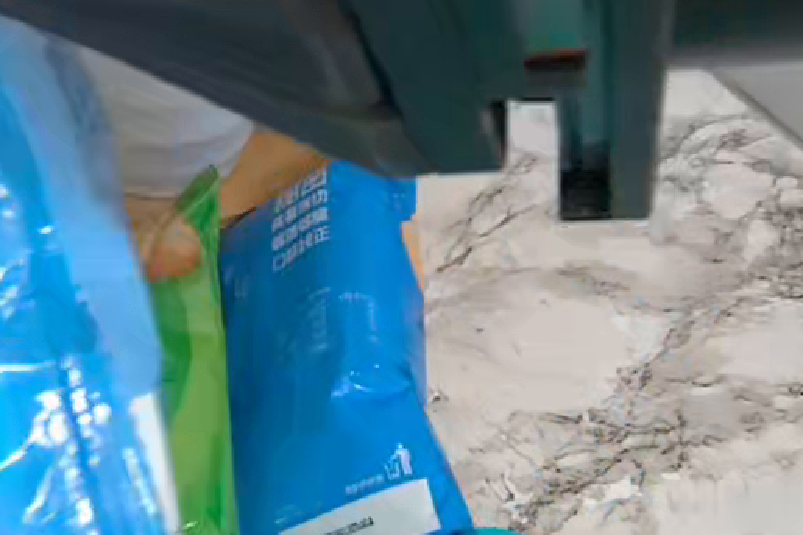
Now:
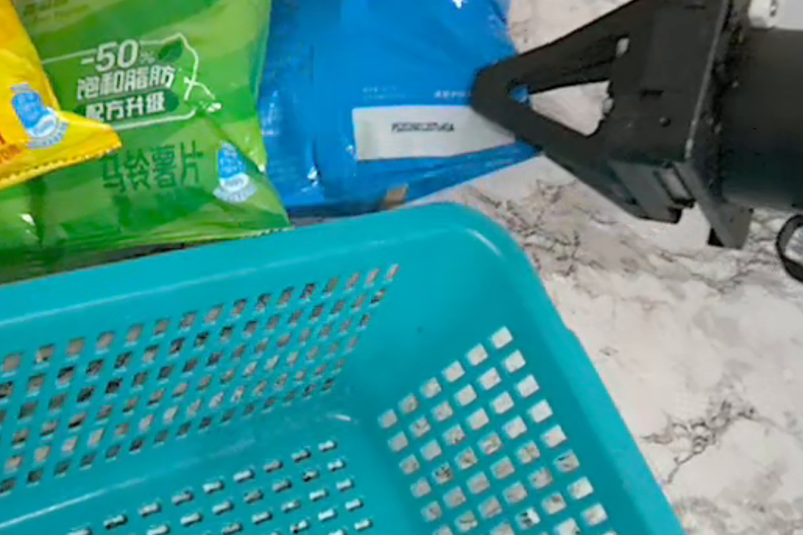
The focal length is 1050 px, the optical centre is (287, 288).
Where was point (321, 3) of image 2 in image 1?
[277, 371]
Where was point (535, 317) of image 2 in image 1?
out of view
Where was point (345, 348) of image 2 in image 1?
out of view
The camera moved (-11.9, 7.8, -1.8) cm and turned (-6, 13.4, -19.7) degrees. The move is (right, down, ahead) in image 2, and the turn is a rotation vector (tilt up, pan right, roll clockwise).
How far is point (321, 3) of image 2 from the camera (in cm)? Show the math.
Match in image 1: (277, 371)
Lens distortion: small, but non-square pixels can throw off triangulation
Estimated depth ≈ 43.3 cm
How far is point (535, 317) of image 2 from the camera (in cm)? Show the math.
Match in image 1: out of view, so can't triangulate
Estimated depth ≈ 41.5 cm
